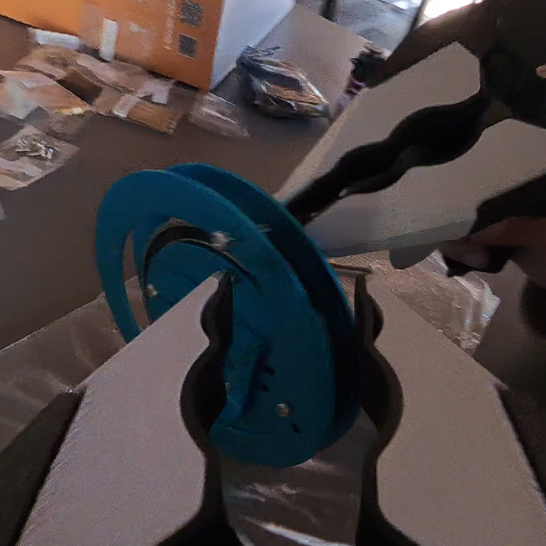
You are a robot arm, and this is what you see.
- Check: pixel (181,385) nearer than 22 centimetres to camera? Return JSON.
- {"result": true}
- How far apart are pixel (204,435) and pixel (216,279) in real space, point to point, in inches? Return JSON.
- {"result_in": 2.0}
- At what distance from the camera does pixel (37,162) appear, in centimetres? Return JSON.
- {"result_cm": 34.6}
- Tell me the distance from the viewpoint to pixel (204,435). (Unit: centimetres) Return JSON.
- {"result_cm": 8.2}
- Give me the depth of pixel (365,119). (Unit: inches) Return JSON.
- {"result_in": 7.4}
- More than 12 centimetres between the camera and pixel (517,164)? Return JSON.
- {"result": true}
